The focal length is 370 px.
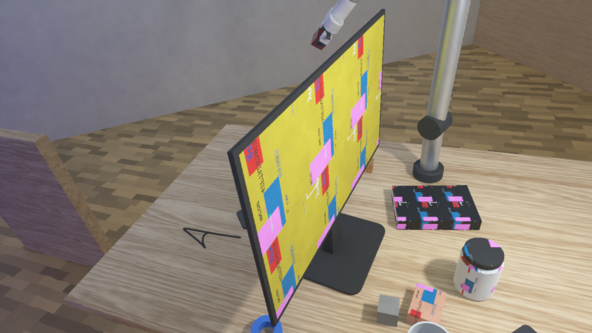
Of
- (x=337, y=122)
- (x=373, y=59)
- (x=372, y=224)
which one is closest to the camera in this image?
(x=337, y=122)

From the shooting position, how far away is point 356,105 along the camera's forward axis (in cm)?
75.2

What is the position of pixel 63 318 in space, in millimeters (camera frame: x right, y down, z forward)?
(-1147, 747, 1804)

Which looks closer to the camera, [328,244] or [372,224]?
[328,244]

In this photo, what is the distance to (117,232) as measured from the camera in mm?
2253

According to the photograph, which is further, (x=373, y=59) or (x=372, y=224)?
(x=372, y=224)

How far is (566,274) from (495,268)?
21.8 centimetres

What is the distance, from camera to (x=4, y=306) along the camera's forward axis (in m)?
1.90

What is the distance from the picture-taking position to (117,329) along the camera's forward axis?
1726 millimetres

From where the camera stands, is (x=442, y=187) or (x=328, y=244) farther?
(x=442, y=187)

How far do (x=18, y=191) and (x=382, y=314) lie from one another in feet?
6.14

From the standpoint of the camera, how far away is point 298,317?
752 mm

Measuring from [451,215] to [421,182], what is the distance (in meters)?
0.17

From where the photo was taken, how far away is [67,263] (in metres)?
2.08

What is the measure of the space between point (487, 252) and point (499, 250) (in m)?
0.02

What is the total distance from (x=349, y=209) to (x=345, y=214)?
34 millimetres

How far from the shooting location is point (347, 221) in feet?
3.08

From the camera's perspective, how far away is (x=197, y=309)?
0.79 metres

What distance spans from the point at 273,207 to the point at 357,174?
0.40 m

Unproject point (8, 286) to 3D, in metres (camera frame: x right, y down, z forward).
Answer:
(-1.569, 0.654, 1.997)

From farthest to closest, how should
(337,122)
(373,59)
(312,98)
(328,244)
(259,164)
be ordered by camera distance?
(328,244)
(373,59)
(337,122)
(312,98)
(259,164)

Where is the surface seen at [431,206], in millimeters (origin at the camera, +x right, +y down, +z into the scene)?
(343, 101, 924)

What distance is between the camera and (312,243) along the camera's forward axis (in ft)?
2.26
